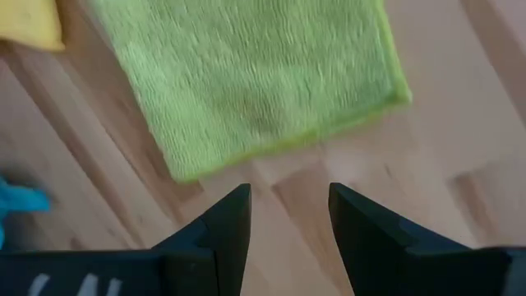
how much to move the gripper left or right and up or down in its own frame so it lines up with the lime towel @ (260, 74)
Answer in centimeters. The alignment correction needed for the lime towel @ (260, 74) in the tool frame is 1.4 cm to the left and 4.2 cm up.
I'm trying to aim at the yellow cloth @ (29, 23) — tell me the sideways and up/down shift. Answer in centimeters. The move is 16.5 cm to the left and 7.2 cm up.
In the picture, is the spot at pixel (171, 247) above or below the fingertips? The spot at pixel (171, 247) appears below the fingertips in the picture.
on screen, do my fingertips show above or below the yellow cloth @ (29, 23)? The fingertips appear below the yellow cloth @ (29, 23) in the photo.
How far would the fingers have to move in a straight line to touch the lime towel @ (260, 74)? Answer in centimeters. 8.0 cm.
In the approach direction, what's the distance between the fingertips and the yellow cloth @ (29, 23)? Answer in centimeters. Estimated 9.4 cm.
